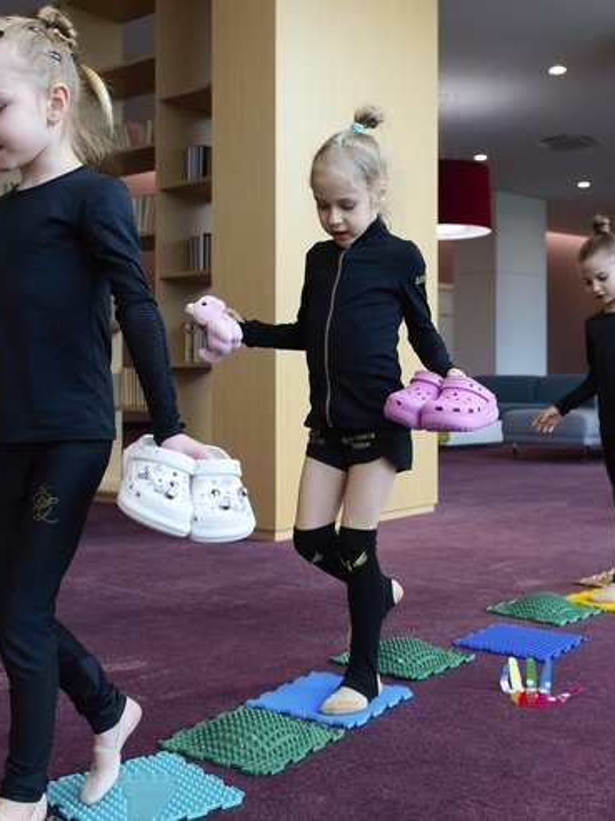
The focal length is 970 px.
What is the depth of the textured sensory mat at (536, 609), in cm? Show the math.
Endpoints: (486, 609), (602, 610)
Actual size ~ 37.4 cm
Apparent size = sqrt((602 - 486)**2 + (610 - 609)**2) = 116 px
Depth = focal length * actual size / apparent size = 970 * 37.4 / 116 = 312.7 cm
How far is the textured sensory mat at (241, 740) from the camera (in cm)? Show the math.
Endpoints: (160, 746), (344, 731)
Actual size ~ 37.3 cm
Apparent size = sqrt((344 - 160)**2 + (746 - 731)**2) = 185 px
Depth = focal length * actual size / apparent size = 970 * 37.3 / 185 = 195.6 cm
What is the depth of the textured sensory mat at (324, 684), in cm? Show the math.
Endpoints: (246, 704), (412, 693)
Actual size ~ 38.0 cm
Apparent size = sqrt((412 - 246)**2 + (704 - 693)**2) = 166 px
Depth = focal length * actual size / apparent size = 970 * 38.0 / 166 = 222.0 cm
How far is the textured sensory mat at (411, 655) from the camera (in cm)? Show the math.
Endpoints: (331, 659), (474, 655)
Actual size ~ 37.4 cm
Apparent size = sqrt((474 - 331)**2 + (659 - 655)**2) = 143 px
Depth = focal length * actual size / apparent size = 970 * 37.4 / 143 = 253.7 cm
